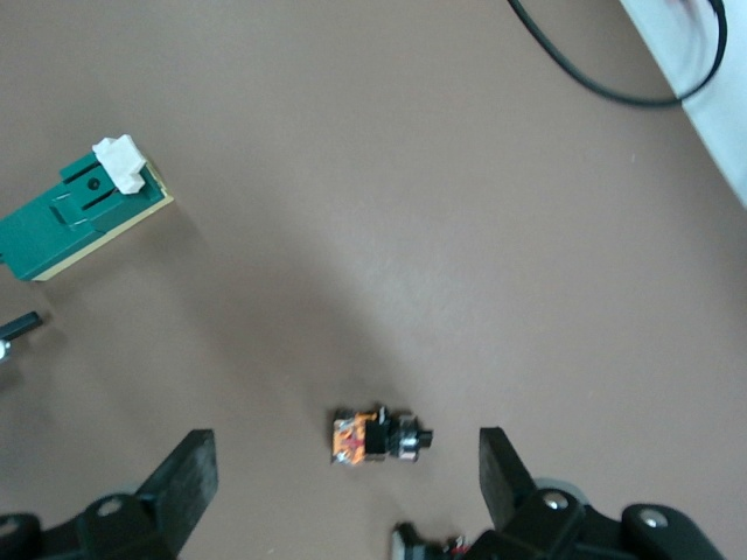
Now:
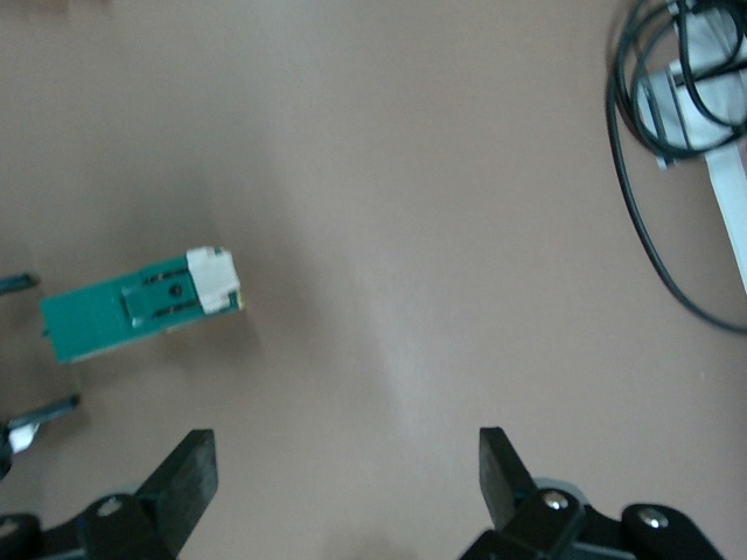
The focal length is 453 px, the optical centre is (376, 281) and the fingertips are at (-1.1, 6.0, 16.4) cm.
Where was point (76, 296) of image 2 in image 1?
[13, 217]
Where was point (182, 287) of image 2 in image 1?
[99, 180]
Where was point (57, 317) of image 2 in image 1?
[3, 240]
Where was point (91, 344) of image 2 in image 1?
[40, 257]
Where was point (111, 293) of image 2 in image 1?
[41, 207]
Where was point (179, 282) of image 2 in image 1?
[95, 176]
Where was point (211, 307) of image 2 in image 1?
[127, 187]
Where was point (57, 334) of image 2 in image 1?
[8, 254]
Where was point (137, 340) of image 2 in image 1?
[80, 245]
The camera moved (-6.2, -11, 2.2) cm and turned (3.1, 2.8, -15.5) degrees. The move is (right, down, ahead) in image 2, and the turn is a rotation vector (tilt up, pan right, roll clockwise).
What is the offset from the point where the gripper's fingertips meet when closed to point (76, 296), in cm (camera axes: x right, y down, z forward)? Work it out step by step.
Match in image 1: (13, 217)
Lens distortion: small
Corrected for the turn = (13, 217) rotated by (-3.1, -2.8, 15.5) degrees = (9, 139)
Parallax in y = 139 - 296 = -157 px
Pixels from centre = 139 - 281 = -142 px
Depth = (focal length * move down - pixels from centre * move ahead) / parallax = (453 * (-11) - (-142) * 2.2) / (-157) = (-4983 - (-312.4)) / (-157) = -4670.6 / (-157) = 29.7 cm
Right of the camera ~ -19.9 cm
Down from the camera ~ 1.0 cm
From the fingertips = (right, down, depth) - fingertips = (-19.9, 1.0, 29.7) - (-1.1, 6.0, 16.4) = (-18.8, -5.0, 13.3) cm
Between the fingers? no
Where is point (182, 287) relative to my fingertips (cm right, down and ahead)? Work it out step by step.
Match in image 1: (99, 180)
Lens distortion: small
Corrected for the turn = (99, 180) rotated by (-3.1, -2.8, 15.5) degrees = (107, 129)
Parallax in y = 129 - 287 = -158 px
Pixels from centre = 129 - 281 = -152 px
Depth = (focal length * move down - pixels from centre * move ahead) / parallax = (453 * (-11) - (-152) * 2.2) / (-158) = (-4983 - (-334.4)) / (-158) = -4648.6 / (-158) = 29.4 cm
Right of the camera = (x - centre x) * depth / focal length = (182 - 376) * 29.4 / 453 = -12.6 cm
Down from the camera = (y - centre y) * depth / focal length = (287 - 281) * 29.4 / 453 = 0.4 cm
From the fingertips = (right, down, depth) - fingertips = (-12.6, 0.4, 29.4) - (-1.1, 6.0, 16.4) = (-11.5, -5.6, 13.0) cm
Between the fingers? no
